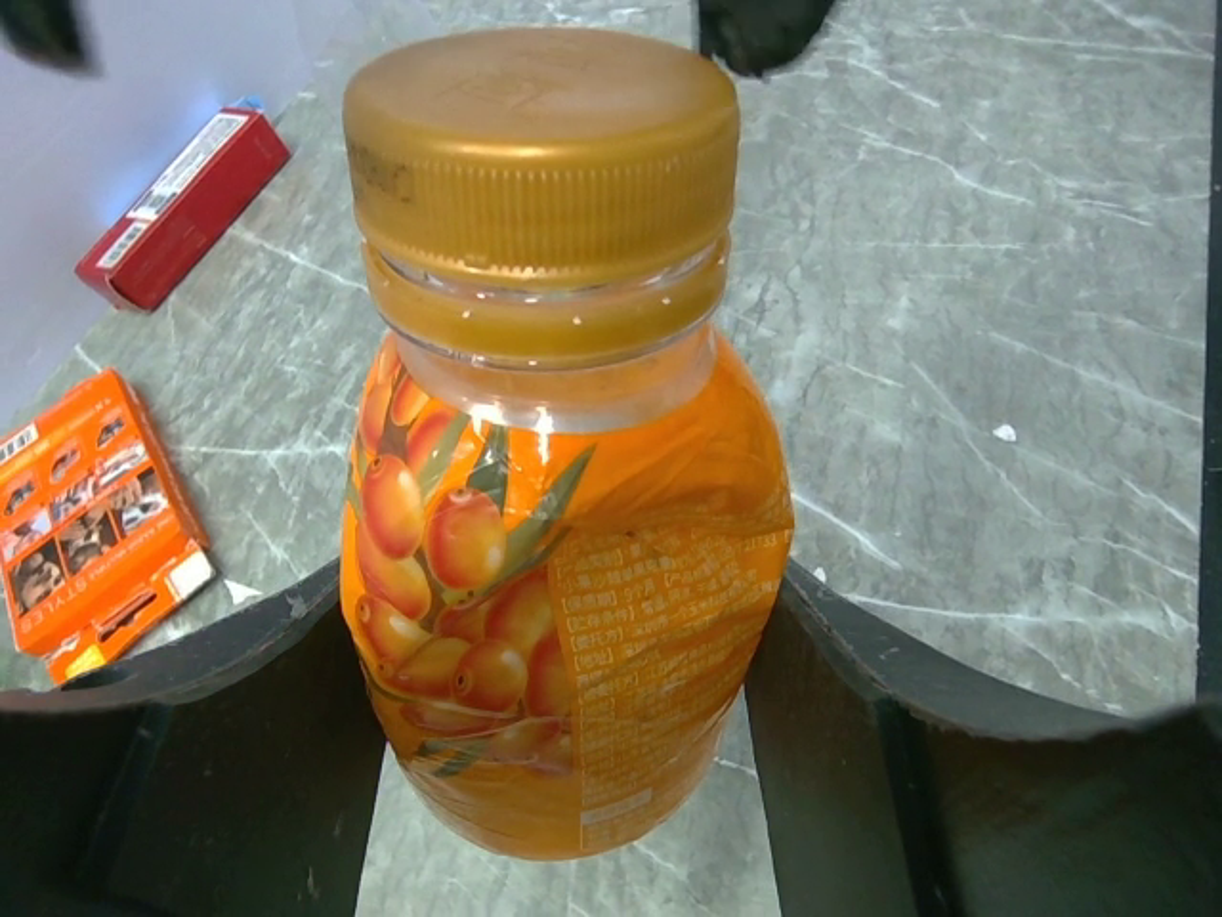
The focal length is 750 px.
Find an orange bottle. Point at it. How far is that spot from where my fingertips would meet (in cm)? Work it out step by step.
Where the fingertips would meet: at (578, 552), depth ≈ 14.9 cm
Orange bottle: at (569, 516), depth ≈ 8.0 cm
Forward = object depth − fingertip depth = 8.0 − 14.9 = -6.9 cm
Right of the fingertips ≈ 0.2 cm
Down from the fingertips ≈ -1.2 cm
Total distance = √(forward² + right² + down²) = √((-6.9)² + 0.2² + (-1.2)²) = 7.0 cm
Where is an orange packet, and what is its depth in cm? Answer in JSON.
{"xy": [104, 539], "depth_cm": 40.6}
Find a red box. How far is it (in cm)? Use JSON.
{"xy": [159, 239], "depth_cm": 55.2}
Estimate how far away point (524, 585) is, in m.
0.085
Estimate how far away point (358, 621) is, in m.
0.092
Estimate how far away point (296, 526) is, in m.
0.408
